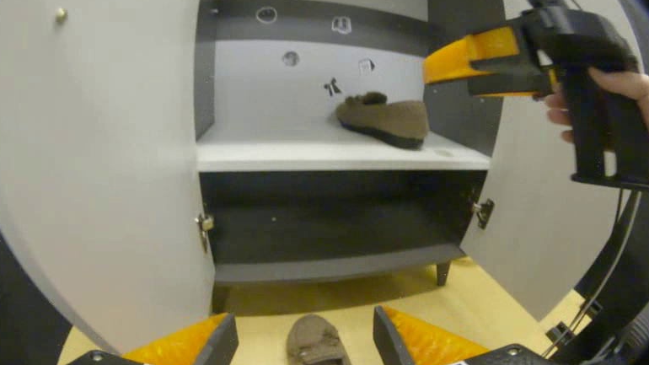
[INFO] sensor-to-point (219, 112) distance: 53.8 centimeters.
[INFO] range to the shoe cabinet seen at (340, 160): 35.0 centimeters.
[INFO] point (243, 20) range from camera: 46.0 centimeters.
[INFO] lens-to-point (472, 148) distance: 48.5 centimeters.
[INFO] camera range to point (140, 45): 13.1 centimeters.
[INFO] spatial distance point (140, 45) to the shoe cabinet seen at (340, 160): 27.4 centimeters.
